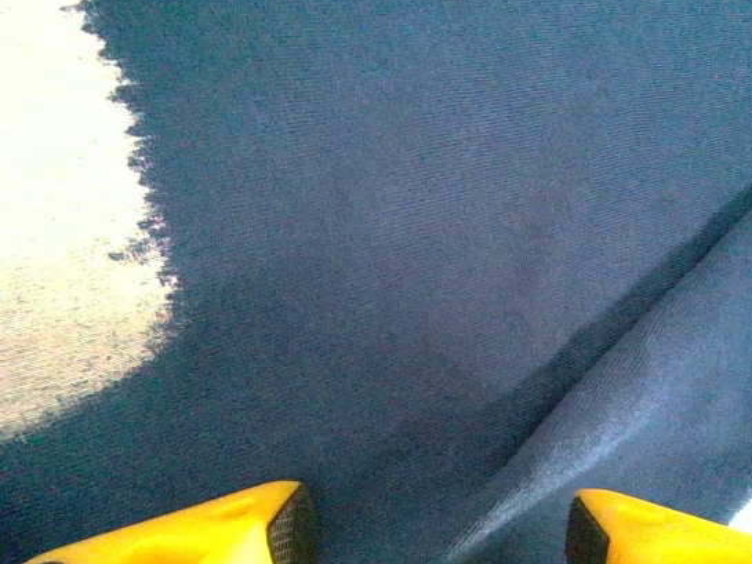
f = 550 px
1. Robot, how far forward along the gripper's axis is the wrinkled dark navy cloth t-shirt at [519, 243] from your fingertips? Give it in cm. Digits only.
3.4
2. The wrinkled dark navy cloth t-shirt relative to the end effector axis, up/down, as seen from the wrist camera? Give it in cm. Digits only. Positive means down.
-3.8
3. how far sideways is the wrinkled dark navy cloth t-shirt from the tool tip
Give it in cm. Digits only. Positive means right.
1.6
